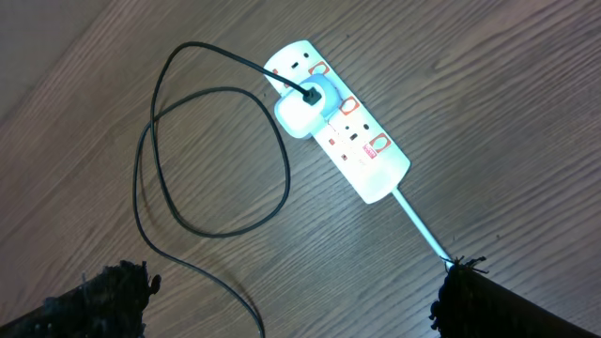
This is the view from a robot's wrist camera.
Operator: Euclidean distance, fingertips → the plug at pixel column 305, row 112?
(A) 2.3 cm
(B) 5.0 cm
(C) 11.0 cm
(D) 23.9 cm
Robot: (D) 23.9 cm
